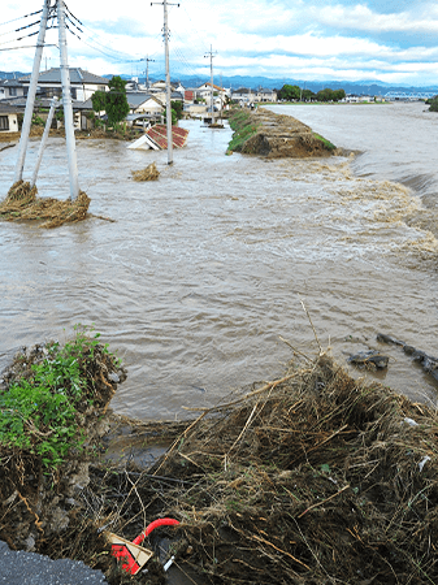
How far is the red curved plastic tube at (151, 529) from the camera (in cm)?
364.6
